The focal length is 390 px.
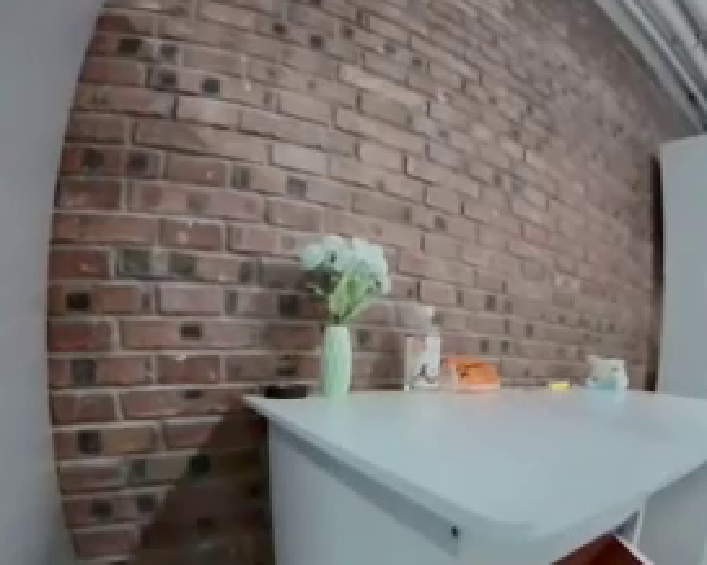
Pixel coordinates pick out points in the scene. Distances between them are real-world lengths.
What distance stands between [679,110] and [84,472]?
3293 millimetres

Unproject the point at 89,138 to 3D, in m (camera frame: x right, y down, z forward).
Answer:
(-0.441, -0.267, 0.636)

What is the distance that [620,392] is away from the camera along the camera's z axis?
99.1 centimetres

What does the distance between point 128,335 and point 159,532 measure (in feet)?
1.160

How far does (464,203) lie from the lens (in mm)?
1021

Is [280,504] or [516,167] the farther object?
[516,167]

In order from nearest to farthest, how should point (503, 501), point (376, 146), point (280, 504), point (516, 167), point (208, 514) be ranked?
point (503, 501), point (280, 504), point (208, 514), point (376, 146), point (516, 167)

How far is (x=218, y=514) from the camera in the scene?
0.628m

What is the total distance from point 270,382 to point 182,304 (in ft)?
0.695

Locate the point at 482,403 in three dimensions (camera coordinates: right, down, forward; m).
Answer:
(0.239, 0.213, 0.673)

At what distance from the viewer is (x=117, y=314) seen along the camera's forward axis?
61.9 centimetres

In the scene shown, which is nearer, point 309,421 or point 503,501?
point 503,501

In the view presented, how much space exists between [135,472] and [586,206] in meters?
1.547

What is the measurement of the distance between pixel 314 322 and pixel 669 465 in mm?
639

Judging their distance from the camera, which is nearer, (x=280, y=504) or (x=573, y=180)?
(x=280, y=504)

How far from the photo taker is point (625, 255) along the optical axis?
146.3 cm

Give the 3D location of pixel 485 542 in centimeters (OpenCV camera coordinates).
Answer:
(8.8, 16.8, 21.0)

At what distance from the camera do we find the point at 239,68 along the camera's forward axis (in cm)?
78.0

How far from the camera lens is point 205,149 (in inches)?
28.78

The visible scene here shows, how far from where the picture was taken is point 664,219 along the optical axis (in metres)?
1.577

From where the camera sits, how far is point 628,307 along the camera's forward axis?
1.444m

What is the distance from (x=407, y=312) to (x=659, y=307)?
153.8cm

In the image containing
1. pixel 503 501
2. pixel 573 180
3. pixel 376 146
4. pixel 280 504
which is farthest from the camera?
pixel 573 180
